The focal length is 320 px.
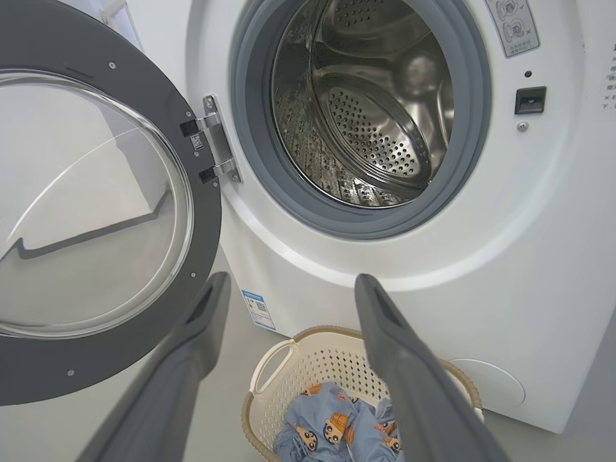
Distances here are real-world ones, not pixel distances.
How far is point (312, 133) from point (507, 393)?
559mm

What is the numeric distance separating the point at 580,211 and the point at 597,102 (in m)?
0.09

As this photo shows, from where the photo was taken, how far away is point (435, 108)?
602 millimetres

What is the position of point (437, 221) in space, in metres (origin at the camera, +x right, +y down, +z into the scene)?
(0.147, -0.011, 0.374)

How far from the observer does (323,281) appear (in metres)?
0.51

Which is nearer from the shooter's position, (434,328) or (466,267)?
(466,267)

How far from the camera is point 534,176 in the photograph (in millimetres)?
296

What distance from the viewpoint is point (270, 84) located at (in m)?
0.46

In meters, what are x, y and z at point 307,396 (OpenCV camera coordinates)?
(-0.003, 0.267, 0.506)

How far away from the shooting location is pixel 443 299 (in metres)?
0.40

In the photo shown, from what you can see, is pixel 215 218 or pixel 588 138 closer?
pixel 588 138

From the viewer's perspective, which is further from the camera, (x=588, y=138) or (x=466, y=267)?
(x=466, y=267)

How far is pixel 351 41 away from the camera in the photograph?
584mm

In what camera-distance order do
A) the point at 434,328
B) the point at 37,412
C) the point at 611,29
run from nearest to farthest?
the point at 611,29
the point at 434,328
the point at 37,412

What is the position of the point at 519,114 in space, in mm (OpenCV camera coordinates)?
(179, -99, 278)

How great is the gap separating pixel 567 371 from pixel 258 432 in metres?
0.38

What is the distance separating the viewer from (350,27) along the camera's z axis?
0.57m

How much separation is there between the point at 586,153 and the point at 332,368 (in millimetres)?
448

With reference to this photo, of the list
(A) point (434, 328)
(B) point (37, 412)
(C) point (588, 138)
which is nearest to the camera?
(C) point (588, 138)

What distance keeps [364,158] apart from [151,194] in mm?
461

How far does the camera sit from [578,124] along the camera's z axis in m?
0.25

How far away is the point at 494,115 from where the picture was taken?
289 mm

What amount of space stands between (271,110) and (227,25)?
0.430ft
